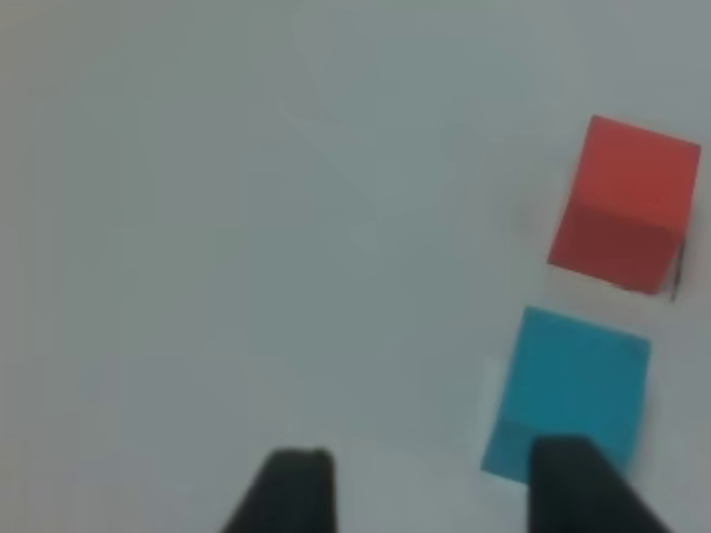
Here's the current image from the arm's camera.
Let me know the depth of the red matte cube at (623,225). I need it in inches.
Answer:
16.1 inches.
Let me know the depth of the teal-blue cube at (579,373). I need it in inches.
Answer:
14.4 inches.
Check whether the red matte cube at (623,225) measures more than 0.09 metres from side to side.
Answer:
No.
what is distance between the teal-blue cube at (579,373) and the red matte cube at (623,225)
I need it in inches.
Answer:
2.6 inches.
